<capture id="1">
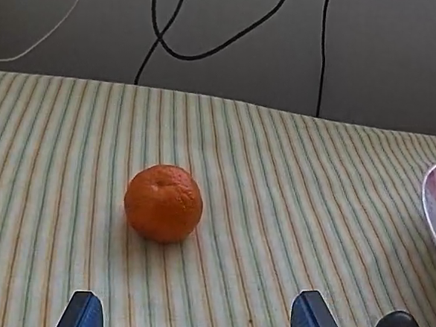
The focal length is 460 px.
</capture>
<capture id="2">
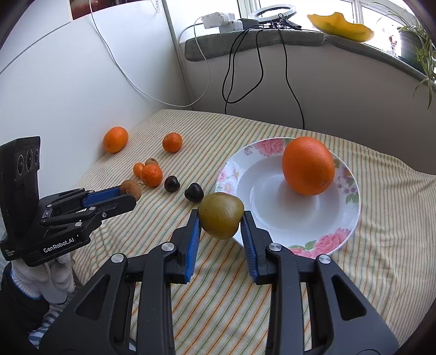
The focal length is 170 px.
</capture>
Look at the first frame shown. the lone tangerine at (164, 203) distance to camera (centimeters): 21.5
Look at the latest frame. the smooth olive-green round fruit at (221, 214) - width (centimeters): 2.9
